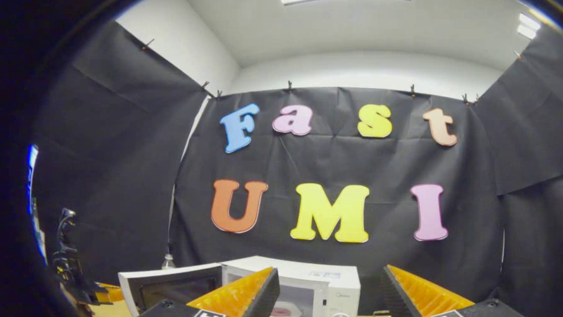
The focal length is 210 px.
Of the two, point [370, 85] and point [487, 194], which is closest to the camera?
point [487, 194]
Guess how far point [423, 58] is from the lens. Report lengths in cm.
around 164.9 centimetres
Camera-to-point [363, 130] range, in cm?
around 101.2 centimetres
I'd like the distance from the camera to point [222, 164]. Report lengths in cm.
around 111.9 centimetres
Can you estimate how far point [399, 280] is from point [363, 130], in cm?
around 102.0 centimetres
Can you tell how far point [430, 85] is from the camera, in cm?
around 143.7 centimetres
